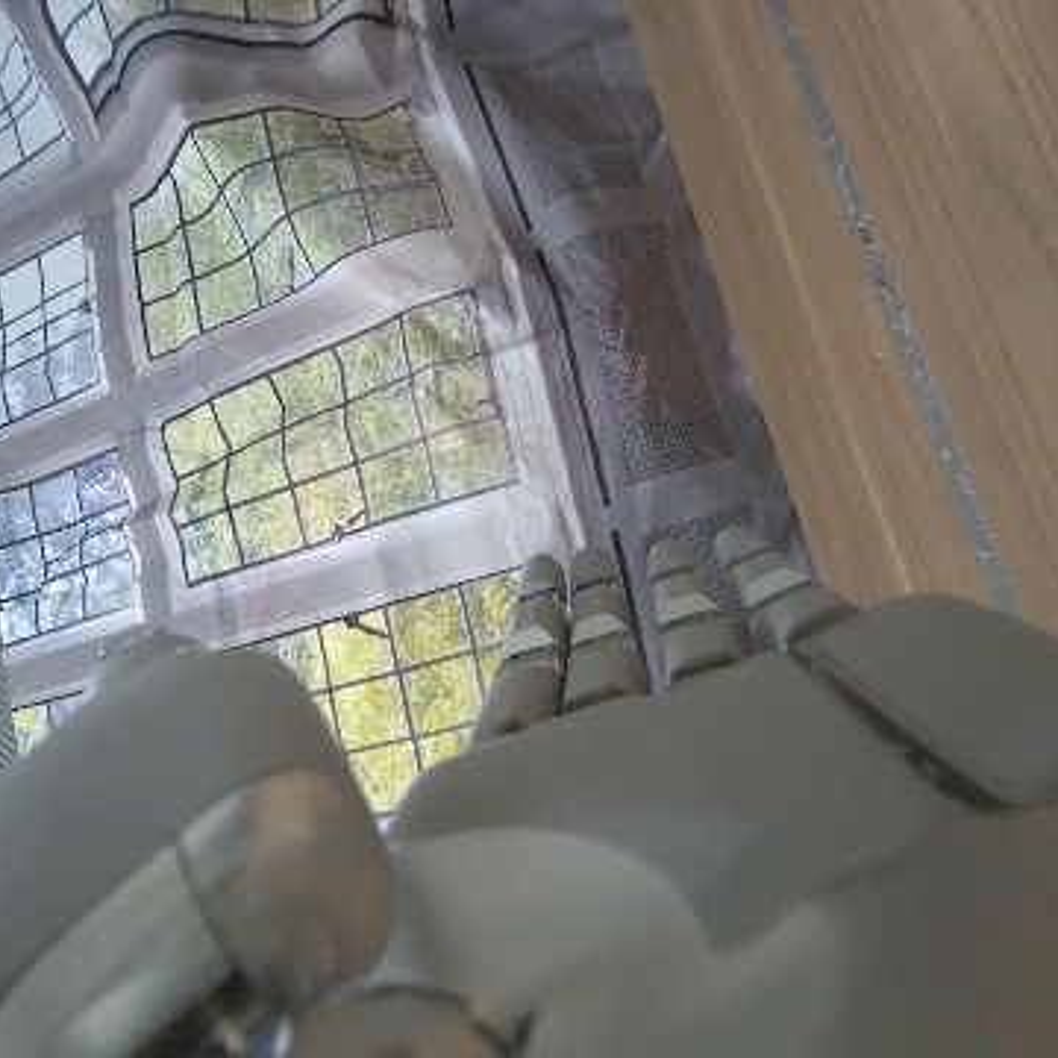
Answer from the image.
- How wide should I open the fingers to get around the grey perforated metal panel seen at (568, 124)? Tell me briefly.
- 3.8 in
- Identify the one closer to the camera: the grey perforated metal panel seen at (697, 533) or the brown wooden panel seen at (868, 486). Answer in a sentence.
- Pretty sure it's the brown wooden panel.
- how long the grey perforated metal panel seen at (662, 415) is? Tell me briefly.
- Roughly 7.8 in.
